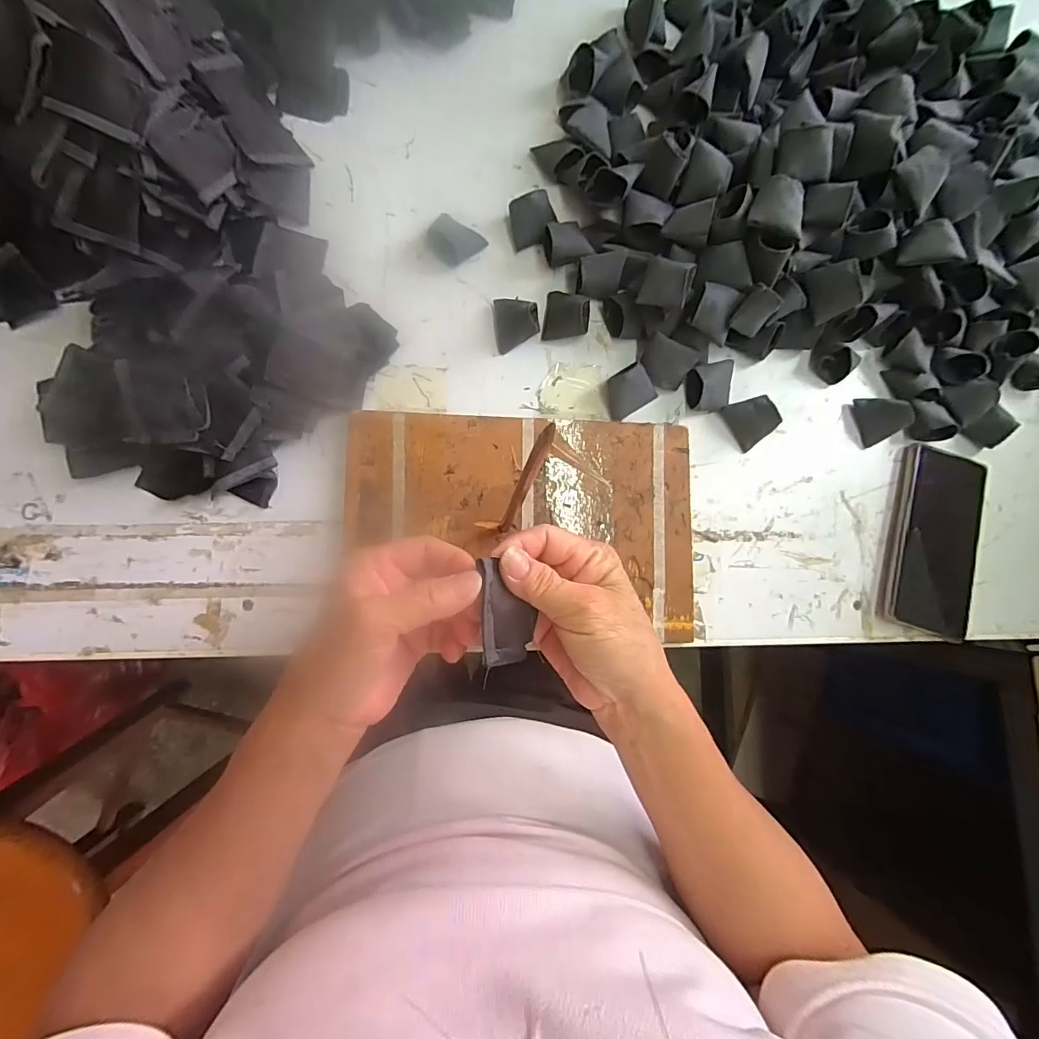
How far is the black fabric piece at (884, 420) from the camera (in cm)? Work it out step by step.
Opposite edges: (848, 416), (914, 416)
Actual span ≈ 5.8 cm
Apparent span = 914 - 848 = 66 px
Focal length ≈ 480 px
Depth = focal length * actual span / apparent span = 480 * 5.8 / 66 = 42.2 cm
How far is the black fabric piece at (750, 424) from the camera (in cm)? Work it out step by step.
Opposite edges: (730, 433), (775, 405)
Actual span ≈ 4.5 cm
Apparent span = sqrt((775 - 730)^2 + (433 - 405)^2) = 53 px
Depth = focal length * actual span / apparent span = 480 * 4.5 / 53 = 40.8 cm
